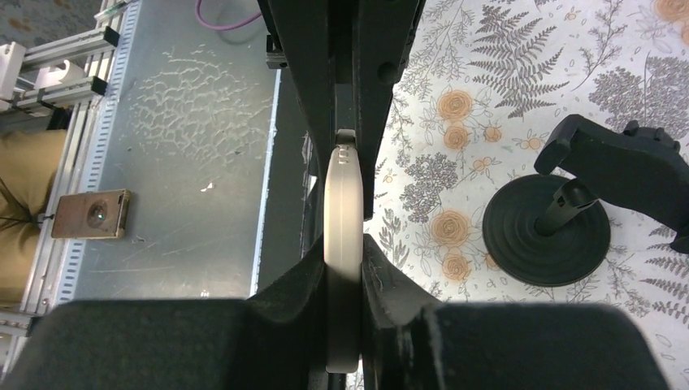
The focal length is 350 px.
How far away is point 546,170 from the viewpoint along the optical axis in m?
0.174

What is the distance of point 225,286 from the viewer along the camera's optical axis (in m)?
0.462

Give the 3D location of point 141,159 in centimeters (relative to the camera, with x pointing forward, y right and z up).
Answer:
(57.5, -34.0, 6.5)

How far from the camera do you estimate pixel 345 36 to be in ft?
0.466

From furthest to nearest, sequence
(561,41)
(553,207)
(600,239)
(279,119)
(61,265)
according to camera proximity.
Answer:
1. (61,265)
2. (279,119)
3. (561,41)
4. (600,239)
5. (553,207)

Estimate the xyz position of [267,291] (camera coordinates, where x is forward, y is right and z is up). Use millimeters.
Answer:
(87, -20, -23)

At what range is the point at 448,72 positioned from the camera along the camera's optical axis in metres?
0.428

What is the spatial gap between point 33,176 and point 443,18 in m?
0.895

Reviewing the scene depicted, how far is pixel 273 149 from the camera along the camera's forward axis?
487 mm

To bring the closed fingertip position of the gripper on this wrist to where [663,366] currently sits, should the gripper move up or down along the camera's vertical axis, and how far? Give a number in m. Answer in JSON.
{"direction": "down", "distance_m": 0.124}

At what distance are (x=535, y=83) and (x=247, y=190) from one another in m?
0.381

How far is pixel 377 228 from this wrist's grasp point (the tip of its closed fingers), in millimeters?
266

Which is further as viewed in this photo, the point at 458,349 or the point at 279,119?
the point at 279,119

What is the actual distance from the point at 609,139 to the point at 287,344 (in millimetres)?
174

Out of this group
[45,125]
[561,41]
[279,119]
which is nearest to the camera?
[561,41]

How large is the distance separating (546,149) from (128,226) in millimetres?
587

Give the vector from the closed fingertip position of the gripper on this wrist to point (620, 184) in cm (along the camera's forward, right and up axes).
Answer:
(1.7, 13.1, 2.5)

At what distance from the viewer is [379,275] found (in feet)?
0.319

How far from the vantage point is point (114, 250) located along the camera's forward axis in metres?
0.547

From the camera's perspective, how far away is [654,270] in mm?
314

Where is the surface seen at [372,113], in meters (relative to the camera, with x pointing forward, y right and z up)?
(0.153, 0.011, 0.037)

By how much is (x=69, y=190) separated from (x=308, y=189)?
1.570ft

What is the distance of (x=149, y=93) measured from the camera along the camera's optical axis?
60.9 cm

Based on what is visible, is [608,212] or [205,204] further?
[205,204]

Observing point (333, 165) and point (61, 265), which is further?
point (61, 265)

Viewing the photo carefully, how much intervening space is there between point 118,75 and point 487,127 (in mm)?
659

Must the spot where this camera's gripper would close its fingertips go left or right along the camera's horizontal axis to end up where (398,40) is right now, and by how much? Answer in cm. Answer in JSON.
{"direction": "right", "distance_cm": 2.0}
